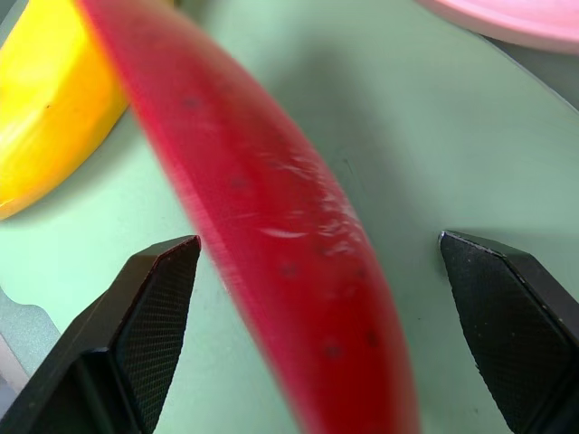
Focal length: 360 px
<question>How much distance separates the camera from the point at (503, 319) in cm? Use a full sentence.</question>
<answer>The z-distance from the camera to the point at (503, 319) is 7.2 cm.</answer>
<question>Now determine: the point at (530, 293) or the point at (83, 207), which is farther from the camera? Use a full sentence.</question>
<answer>Of the two, the point at (530, 293) and the point at (83, 207), the farther is the point at (83, 207).</answer>
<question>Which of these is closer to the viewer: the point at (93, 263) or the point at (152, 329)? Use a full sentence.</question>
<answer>In this photo, of the point at (93, 263) and the point at (152, 329), the one closer to the camera is the point at (152, 329).</answer>
